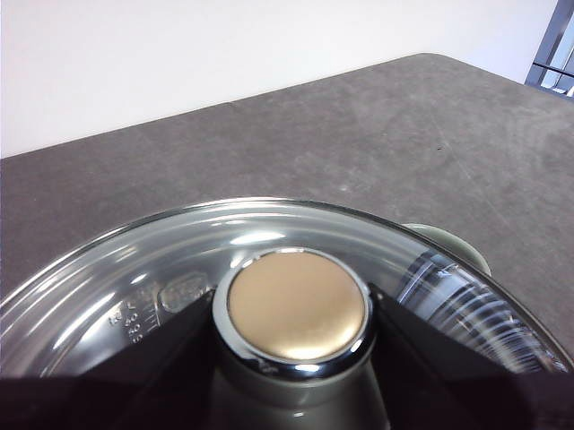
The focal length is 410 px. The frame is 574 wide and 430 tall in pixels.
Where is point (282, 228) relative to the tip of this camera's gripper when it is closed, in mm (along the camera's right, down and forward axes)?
(-5, -21, 56)

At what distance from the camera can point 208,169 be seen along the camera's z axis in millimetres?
508

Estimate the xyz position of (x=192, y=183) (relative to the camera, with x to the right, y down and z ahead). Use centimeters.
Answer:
(-12.0, -3.8, 48.3)

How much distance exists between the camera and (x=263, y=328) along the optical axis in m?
0.096

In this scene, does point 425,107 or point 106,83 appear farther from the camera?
point 425,107

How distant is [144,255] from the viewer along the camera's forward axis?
17.2 cm

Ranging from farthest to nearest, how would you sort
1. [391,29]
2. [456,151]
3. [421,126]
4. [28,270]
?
[391,29] → [421,126] → [456,151] → [28,270]

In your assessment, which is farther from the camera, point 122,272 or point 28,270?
point 28,270

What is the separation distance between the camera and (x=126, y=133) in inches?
22.23

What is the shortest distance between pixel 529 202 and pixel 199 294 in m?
0.467

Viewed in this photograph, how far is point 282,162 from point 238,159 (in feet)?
0.188

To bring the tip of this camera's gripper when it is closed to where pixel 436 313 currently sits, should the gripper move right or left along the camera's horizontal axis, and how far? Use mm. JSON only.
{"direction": "right", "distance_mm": 55}

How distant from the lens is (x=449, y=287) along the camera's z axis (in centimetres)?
16.3

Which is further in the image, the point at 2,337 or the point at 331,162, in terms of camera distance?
the point at 331,162

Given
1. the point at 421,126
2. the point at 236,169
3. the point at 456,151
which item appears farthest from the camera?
the point at 421,126

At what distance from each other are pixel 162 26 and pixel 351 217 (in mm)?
471

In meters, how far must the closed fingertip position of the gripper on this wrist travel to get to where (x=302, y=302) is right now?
0.030

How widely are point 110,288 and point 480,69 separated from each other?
2.948ft

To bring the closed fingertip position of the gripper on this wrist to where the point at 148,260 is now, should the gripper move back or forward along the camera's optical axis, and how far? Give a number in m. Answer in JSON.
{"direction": "forward", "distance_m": 0.039}

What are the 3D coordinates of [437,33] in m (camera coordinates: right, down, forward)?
(0.322, -0.409, 0.918)

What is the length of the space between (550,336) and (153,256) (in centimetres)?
15.3

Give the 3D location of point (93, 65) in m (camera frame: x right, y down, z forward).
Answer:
(-0.250, -0.187, 0.511)

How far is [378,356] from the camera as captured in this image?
109mm

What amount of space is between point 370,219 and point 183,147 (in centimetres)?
41.2

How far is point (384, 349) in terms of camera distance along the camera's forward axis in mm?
104

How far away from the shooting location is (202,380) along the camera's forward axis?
0.103 meters

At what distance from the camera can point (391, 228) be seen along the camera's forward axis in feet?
0.604
